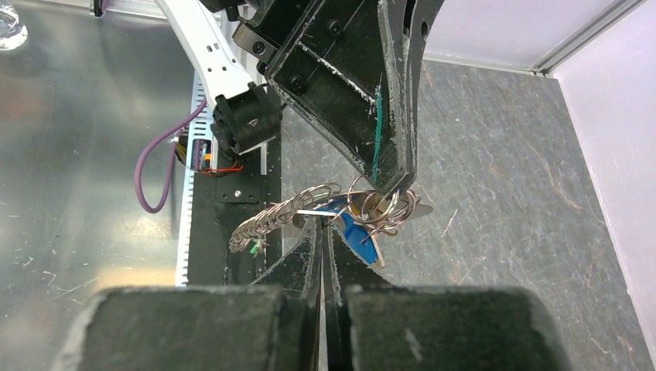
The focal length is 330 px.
what depth is the spot at (421,273) at
Give it in meters. Format: JSON
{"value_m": 0.573}
How far is the spot at (179,35) from where the picture was taken (meters)? Format: JSON
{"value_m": 0.421}
What is the direct line distance between the spot at (395,267) and the spot at (442,63) (meters)? Format: JSON
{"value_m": 0.480}
From the camera, how far is the spot at (395,267) (meters)? Format: JSON
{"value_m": 0.565}
Work out how far the spot at (486,152) is from the camera's viewpoint. Give it in meters. Format: JSON
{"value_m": 0.699}
Find the distance between the spot at (442,63) and the camera. Give it in meters. Format: JSON
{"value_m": 0.755}
